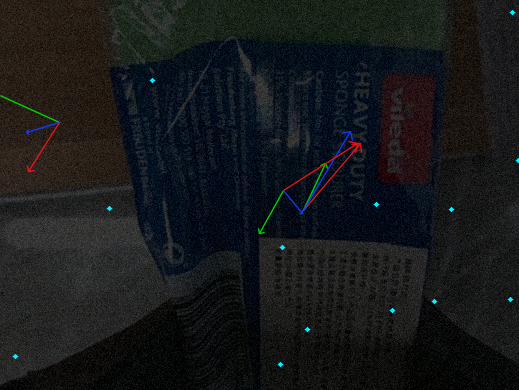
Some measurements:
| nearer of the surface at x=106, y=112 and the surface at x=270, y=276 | The surface at x=270, y=276 |
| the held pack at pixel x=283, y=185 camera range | 10.2 cm |
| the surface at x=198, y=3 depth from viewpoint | 9.9 cm |
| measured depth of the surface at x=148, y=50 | 10.3 cm |
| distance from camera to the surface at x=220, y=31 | 9.9 cm |
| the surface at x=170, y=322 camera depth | 11.1 cm |
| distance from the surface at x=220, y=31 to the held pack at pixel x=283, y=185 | 3.1 cm |
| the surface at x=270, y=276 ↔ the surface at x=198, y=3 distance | 5.5 cm |
